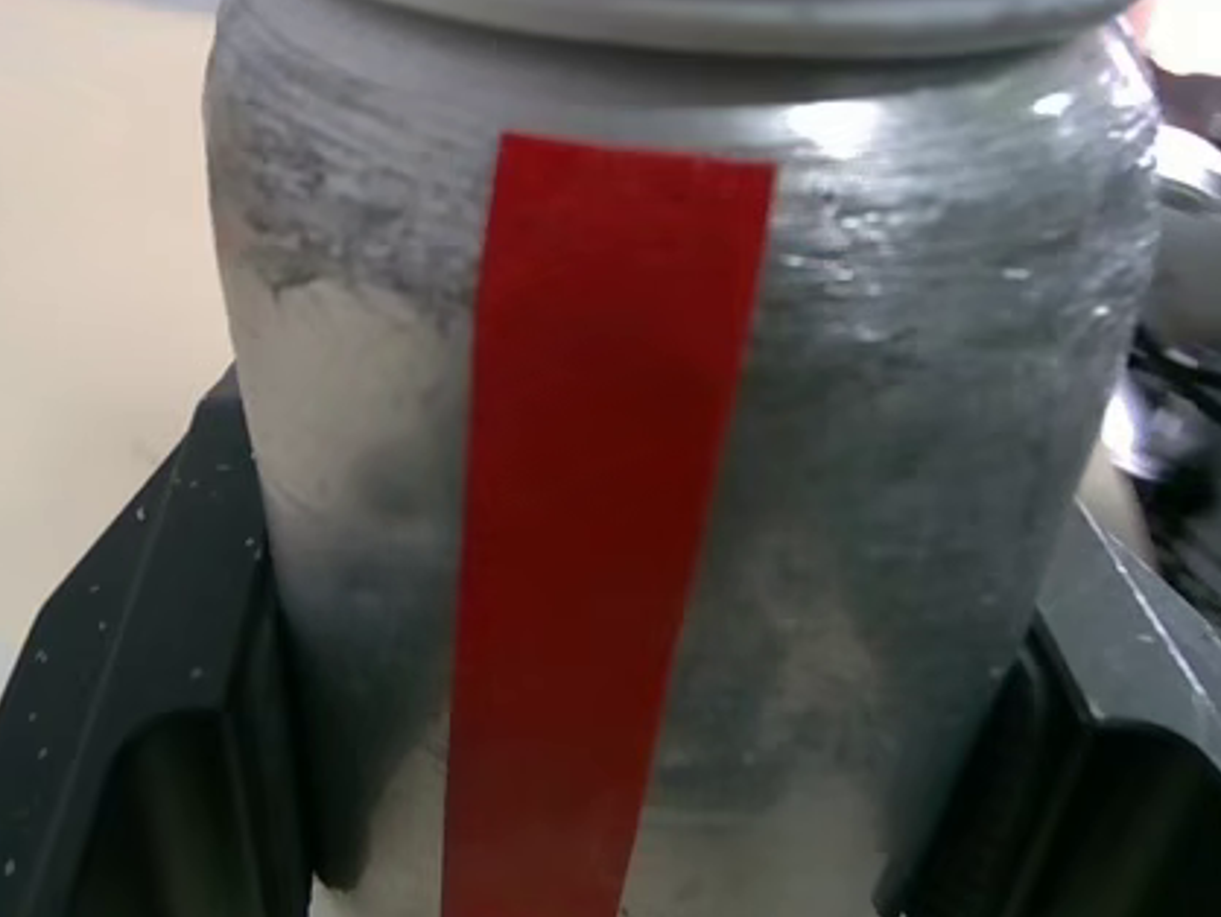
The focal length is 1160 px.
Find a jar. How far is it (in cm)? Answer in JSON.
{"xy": [936, 74], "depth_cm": 5.6}
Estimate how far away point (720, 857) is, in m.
0.061
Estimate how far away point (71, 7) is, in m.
0.759
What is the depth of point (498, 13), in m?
0.054
